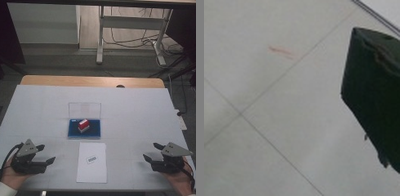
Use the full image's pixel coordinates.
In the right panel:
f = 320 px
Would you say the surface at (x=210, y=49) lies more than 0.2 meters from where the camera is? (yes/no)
no

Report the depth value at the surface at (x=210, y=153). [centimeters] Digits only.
13.7

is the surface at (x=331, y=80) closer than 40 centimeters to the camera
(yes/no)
yes

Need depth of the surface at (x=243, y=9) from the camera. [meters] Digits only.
0.174

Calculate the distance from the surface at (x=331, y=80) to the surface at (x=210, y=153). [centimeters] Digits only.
7.1

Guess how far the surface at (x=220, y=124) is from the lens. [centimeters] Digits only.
14.4

